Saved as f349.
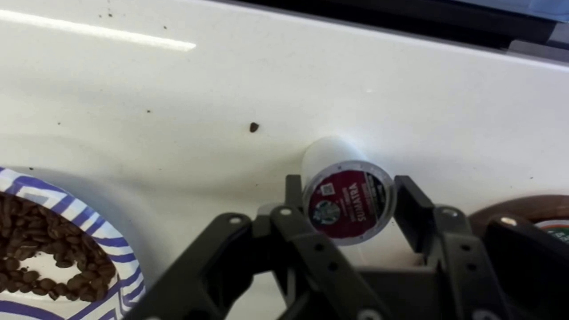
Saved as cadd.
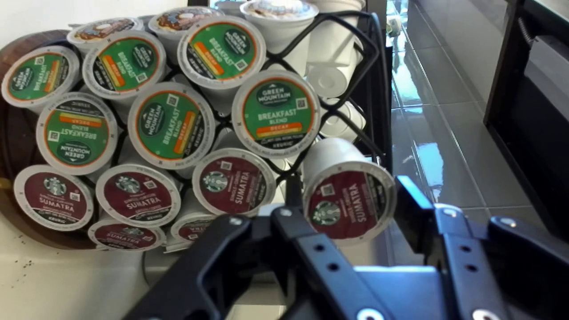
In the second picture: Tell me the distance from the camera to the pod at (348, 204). ~0.166 m
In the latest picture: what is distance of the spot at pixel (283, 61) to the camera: ~0.191 m
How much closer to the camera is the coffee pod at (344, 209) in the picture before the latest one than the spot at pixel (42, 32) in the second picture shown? 0.090 m
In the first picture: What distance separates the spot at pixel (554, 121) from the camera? ~0.194 m
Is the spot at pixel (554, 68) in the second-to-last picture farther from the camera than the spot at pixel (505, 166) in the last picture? no
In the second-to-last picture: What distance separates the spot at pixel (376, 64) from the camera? ~0.173 m
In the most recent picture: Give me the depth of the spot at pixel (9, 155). ~0.214 m
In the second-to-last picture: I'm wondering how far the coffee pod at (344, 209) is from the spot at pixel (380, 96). ~0.068 m
